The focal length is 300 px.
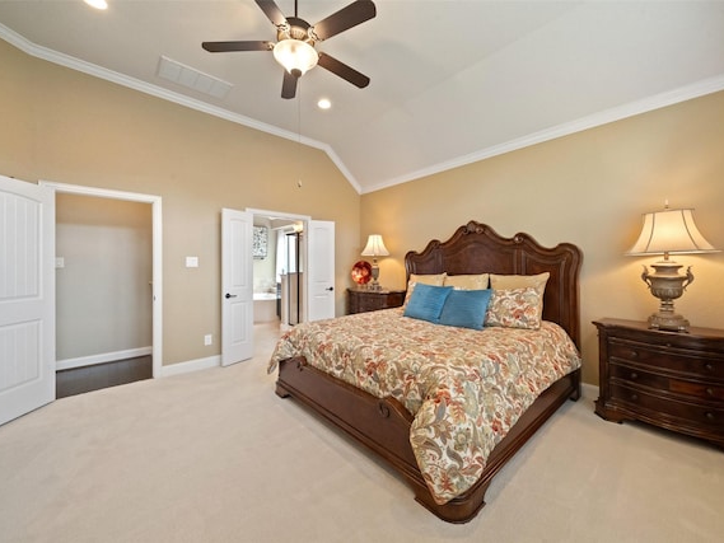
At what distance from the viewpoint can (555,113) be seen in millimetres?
3136

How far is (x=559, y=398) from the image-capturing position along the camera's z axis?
2688mm

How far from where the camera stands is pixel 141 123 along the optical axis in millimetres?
3309

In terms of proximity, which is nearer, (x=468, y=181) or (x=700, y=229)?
(x=700, y=229)

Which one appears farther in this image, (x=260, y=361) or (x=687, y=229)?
(x=260, y=361)

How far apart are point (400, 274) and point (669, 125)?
131 inches

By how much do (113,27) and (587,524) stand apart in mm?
4760

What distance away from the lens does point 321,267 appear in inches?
193

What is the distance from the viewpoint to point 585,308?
3093 millimetres

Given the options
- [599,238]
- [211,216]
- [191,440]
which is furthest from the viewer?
[211,216]

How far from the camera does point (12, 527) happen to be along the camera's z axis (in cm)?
138

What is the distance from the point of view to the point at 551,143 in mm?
3310

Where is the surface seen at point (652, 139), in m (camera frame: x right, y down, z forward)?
(2.55, -1.17, 2.73)

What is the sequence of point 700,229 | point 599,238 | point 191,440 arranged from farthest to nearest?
point 599,238, point 700,229, point 191,440

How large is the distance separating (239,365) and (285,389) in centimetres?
129

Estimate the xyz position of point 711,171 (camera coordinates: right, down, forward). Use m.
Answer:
(2.79, -0.80, 2.49)

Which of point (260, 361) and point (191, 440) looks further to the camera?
point (260, 361)

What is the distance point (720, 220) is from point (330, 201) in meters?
4.40

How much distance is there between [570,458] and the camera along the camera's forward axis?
2025mm

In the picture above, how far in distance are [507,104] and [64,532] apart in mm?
4602

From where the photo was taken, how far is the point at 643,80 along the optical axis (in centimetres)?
263

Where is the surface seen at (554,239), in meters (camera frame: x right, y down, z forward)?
(2.05, -0.34, 3.28)

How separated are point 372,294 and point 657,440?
3217 mm
